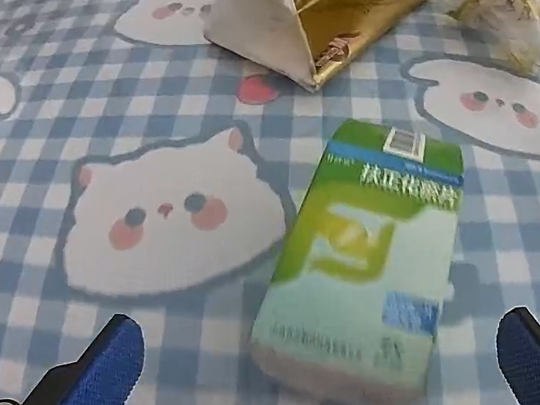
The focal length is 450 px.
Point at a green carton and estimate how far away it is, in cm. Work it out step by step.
Position in the image: (349, 312)
Edge pixels: (282, 247), (447, 284)
Size in pixels = √((447 − 282)² + (284 − 247)²) = 169 px
Real size ≈ 4.8 cm
Distance = focal length × real size ÷ size in pixels = 450 × 4.8 ÷ 169 = 12.8 cm
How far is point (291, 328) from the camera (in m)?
0.12
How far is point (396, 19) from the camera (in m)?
0.27
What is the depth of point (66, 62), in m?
0.25
